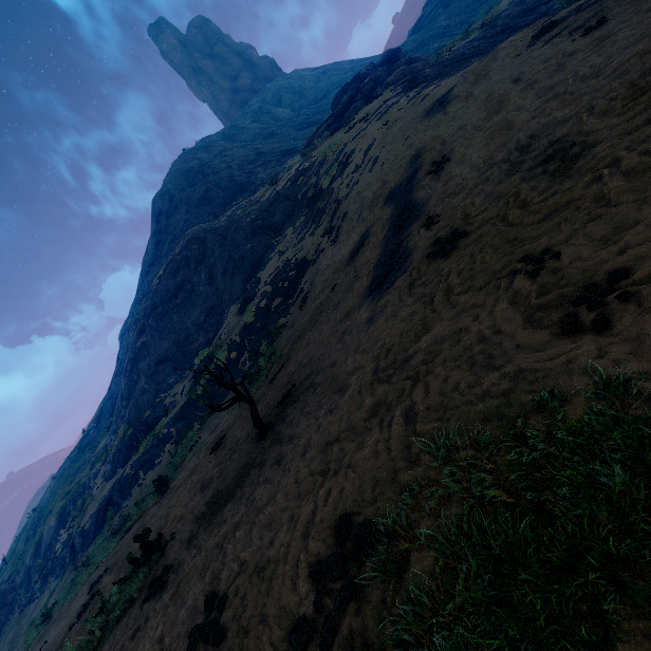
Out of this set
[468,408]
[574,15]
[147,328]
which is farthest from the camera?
[147,328]

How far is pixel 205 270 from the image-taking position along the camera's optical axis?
2521 cm

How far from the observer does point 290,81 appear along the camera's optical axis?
66.2 metres

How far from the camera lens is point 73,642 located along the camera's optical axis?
7750 mm

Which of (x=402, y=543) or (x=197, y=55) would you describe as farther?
(x=197, y=55)

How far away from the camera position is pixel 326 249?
14.3 m

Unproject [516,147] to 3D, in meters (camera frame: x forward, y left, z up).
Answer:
(5.74, -3.23, 3.02)

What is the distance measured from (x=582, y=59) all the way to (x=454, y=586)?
835 centimetres

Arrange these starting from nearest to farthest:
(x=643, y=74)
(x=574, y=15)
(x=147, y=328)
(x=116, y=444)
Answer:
(x=643, y=74), (x=574, y=15), (x=116, y=444), (x=147, y=328)

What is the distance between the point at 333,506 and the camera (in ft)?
10.1

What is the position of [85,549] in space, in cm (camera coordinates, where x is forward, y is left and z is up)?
(1945, 1387, -1289)

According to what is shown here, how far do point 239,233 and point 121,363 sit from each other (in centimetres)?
2589

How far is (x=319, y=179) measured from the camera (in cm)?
1842

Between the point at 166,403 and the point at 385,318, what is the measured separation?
65.8 ft

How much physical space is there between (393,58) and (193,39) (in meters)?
69.7

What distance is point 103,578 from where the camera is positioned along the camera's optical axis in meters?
10.4

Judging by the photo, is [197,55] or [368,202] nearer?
[368,202]

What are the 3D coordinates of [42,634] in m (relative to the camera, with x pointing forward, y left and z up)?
(12.57, 10.54, -11.53)

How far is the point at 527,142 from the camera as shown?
5.48 meters

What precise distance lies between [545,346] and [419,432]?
1158 millimetres

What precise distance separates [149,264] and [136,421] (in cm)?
2254

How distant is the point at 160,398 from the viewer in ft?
73.7

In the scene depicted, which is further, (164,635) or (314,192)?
(314,192)
